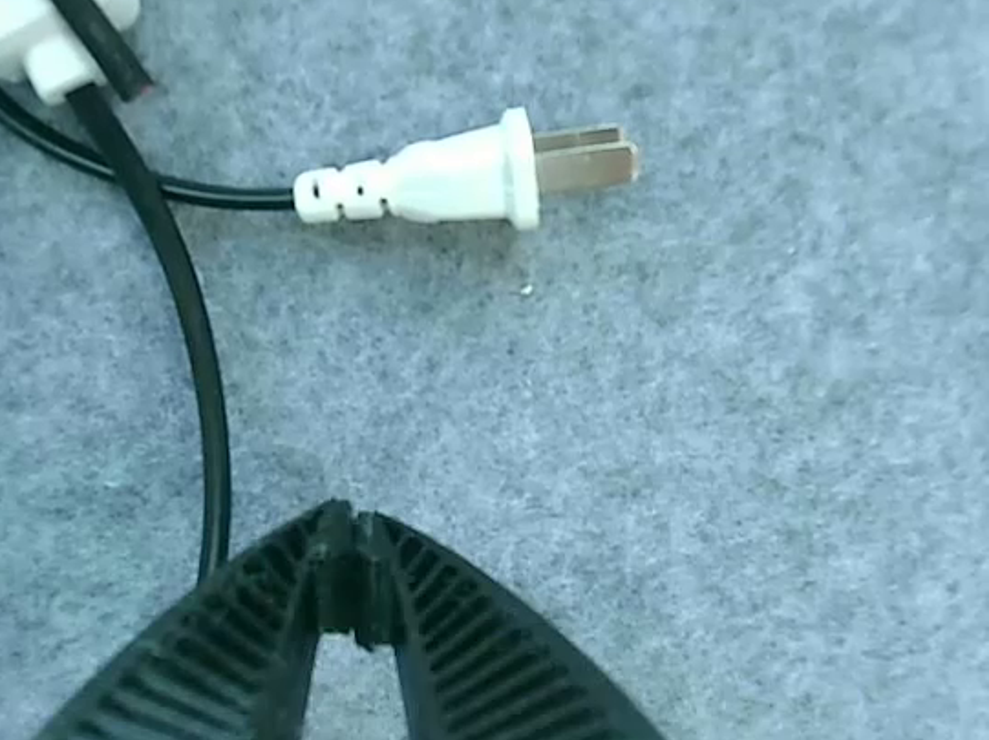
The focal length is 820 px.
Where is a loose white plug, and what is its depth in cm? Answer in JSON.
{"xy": [450, 178], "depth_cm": 13.0}
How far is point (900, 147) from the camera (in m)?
0.148
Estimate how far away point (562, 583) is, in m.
0.159
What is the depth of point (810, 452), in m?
0.156
